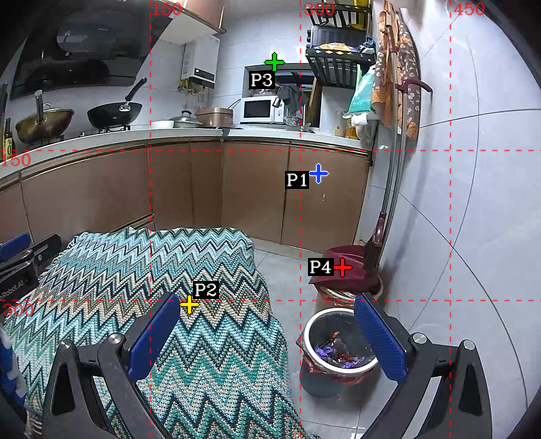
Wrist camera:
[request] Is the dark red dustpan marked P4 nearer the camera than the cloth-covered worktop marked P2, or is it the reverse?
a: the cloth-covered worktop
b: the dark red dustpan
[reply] a: the cloth-covered worktop
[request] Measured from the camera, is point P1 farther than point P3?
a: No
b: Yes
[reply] a: No
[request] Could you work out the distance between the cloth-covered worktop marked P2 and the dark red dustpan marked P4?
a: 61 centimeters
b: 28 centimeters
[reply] a: 61 centimeters
